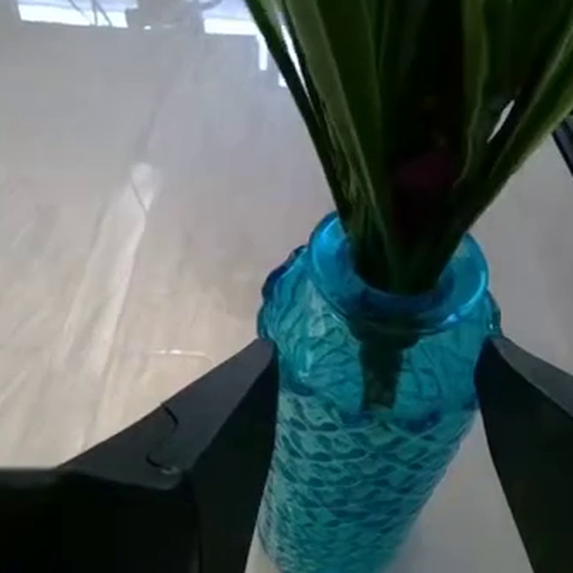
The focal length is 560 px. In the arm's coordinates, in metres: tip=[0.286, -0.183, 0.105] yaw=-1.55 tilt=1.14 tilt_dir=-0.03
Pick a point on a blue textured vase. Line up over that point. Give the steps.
Blue textured vase: at (371, 429)
Spot straight below the gripper: (365, 368)
Error right in the picture ≈ 0.003 m
Error up in the picture ≈ -0.008 m
Picture right, in the arm's axes = (cos(yaw), sin(yaw)) = (cos(-1.55), sin(-1.55)) = (0.021, -1.000)
Picture up, in the arm's axes = (-sin(yaw), cos(yaw)) = (1.000, 0.021)
Move = error right × picture right + error up × picture up = 0.003 × (0.021, -1.000) + (-0.008) × (1.000, 0.021) = (-0.008, -0.003) m
Target = tip + move = (0.286, -0.183) + (-0.008, -0.003) = (0.278, -0.186) m
Distance to move = √((-0.008)² + (-0.003)²) = 0.009 m
Already lined up (within 0.02 m)? 0.009 < 0.02, so yes
